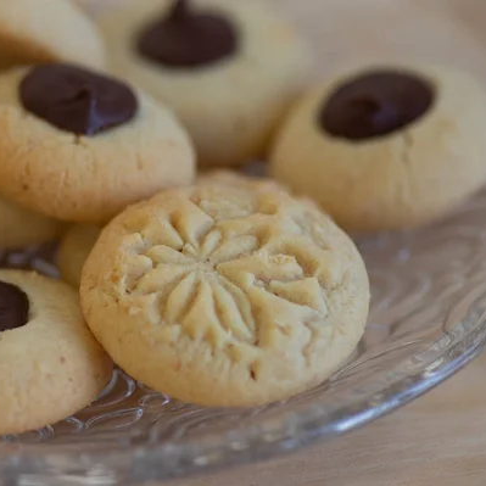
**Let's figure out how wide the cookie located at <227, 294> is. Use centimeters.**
about 4.8 cm

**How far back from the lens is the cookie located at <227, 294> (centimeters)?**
about 21.9 cm

